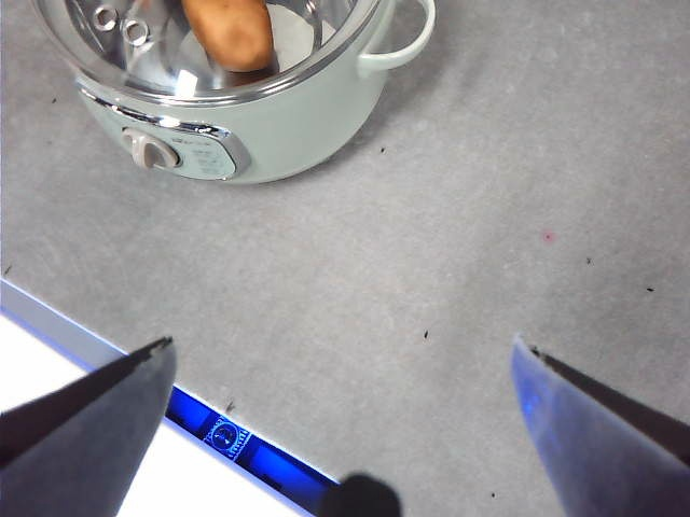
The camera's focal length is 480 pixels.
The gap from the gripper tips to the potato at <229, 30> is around 28.4 cm.
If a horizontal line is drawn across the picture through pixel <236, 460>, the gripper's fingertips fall above it.
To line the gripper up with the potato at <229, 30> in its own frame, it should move 8.5 cm to the left and 9.6 cm up.
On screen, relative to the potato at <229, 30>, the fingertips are lower.
